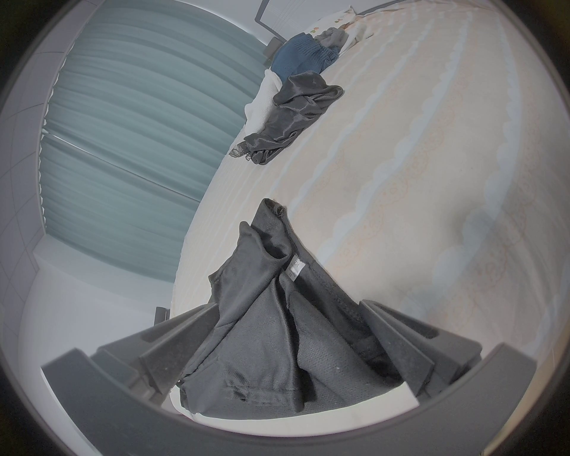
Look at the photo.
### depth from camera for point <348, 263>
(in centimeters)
11.1 cm.

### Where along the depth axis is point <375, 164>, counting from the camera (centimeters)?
11.7 cm.

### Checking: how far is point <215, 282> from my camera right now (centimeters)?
23.1 cm.

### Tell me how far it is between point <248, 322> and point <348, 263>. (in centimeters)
13.3 cm.

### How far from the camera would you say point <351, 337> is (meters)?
0.082 m.

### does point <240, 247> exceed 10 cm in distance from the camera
Yes.

